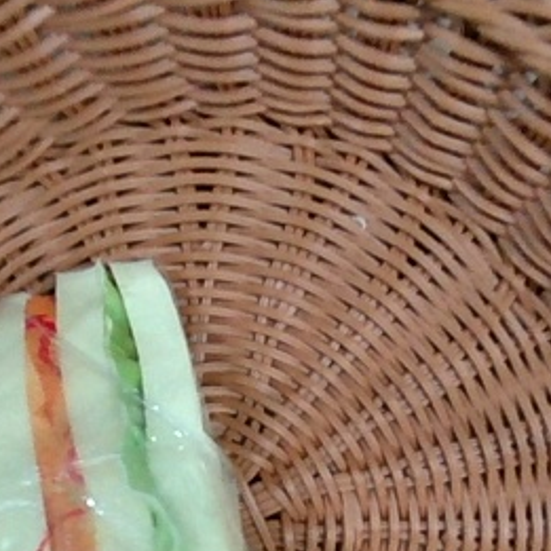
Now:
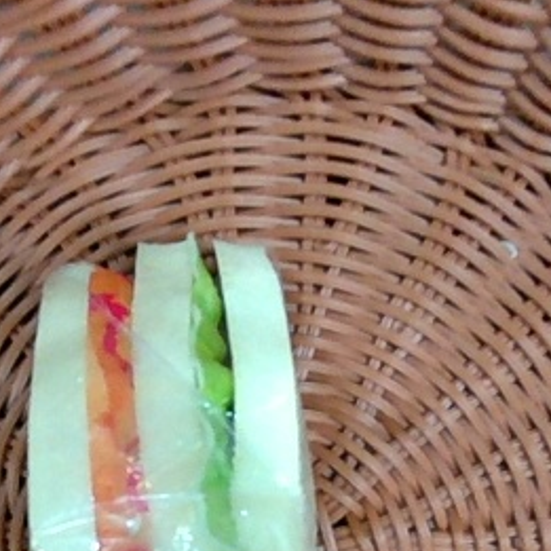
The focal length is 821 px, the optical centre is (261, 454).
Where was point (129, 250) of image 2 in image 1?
[41, 275]
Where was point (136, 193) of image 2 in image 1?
[39, 227]
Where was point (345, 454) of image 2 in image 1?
[249, 420]
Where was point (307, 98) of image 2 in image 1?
[168, 123]
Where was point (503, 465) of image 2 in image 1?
[384, 407]
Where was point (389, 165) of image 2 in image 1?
[246, 168]
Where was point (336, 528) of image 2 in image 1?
[252, 485]
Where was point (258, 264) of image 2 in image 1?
[148, 274]
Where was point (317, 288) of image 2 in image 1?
[201, 281]
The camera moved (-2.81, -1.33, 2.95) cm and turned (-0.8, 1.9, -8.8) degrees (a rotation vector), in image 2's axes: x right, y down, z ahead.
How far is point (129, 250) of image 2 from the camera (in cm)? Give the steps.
In image 1: (41, 275)
Lens distortion: small
Corrected for the turn = (41, 275) rotated by (0.8, -1.9, 8.8) degrees = (42, 227)
Parallax in x = 42 - 129 = -87 px
Pixels from centre = 42 - 261 = -219 px
Depth = (focal length × move right - pixels from centre × move ahead) / parallax = (821 × (-2.81) - (-219) × 2.95) / (-87) = (-2307.01 - (-646.05)) / (-87) = -1660.96 / (-87) = 19.1 cm
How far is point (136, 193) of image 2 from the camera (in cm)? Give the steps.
In image 1: (39, 227)
Lens distortion: small
Corrected for the turn = (39, 227) rotated by (0.8, -1.9, 8.8) degrees = (47, 179)
Parallax in x = 47 - 136 = -89 px
Pixels from centre = 47 - 261 = -214 px
Depth = (focal length × move right - pixels from centre × move ahead) / parallax = (821 × (-2.81) - (-214) × 2.95) / (-89) = (-2307.01 - (-631.3)) / (-89) = -1675.71 / (-89) = 18.8 cm
